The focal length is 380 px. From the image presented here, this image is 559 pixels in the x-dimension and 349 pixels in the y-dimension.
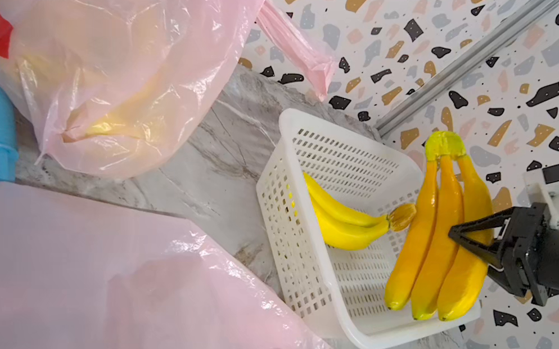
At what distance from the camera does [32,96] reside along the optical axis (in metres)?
0.273

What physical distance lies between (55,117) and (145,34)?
0.283 ft

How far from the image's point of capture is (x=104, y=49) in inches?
10.92

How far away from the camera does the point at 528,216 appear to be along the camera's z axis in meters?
0.374

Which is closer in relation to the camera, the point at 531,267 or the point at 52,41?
the point at 52,41

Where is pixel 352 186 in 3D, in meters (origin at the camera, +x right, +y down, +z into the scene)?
(0.119, 0.021, 0.607)

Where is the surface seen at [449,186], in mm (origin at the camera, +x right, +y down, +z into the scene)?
(206, 16, 449)

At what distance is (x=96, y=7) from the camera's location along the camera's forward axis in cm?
27.0

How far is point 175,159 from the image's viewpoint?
0.430 m

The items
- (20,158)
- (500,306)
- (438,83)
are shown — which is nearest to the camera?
(20,158)

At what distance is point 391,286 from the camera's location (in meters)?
0.458

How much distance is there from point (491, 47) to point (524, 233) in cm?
53.4

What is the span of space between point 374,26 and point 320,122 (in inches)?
11.56

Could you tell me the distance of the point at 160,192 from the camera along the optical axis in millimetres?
393

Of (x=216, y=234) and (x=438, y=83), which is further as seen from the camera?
(x=438, y=83)

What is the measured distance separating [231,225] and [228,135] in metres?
0.129

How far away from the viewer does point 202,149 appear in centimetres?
46.8
